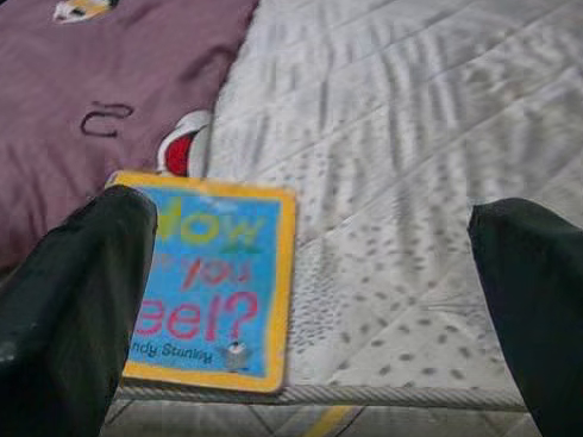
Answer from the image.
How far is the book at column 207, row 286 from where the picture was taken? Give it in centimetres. About 35.7 centimetres.
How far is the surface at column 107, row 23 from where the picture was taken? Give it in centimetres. About 66.3 centimetres.
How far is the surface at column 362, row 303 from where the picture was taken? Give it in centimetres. About 36.0 centimetres.
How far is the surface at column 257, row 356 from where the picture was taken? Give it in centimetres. About 32.2 centimetres.
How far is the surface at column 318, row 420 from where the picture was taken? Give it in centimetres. About 31.1 centimetres.
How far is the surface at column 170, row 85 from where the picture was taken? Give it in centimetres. About 52.3 centimetres.
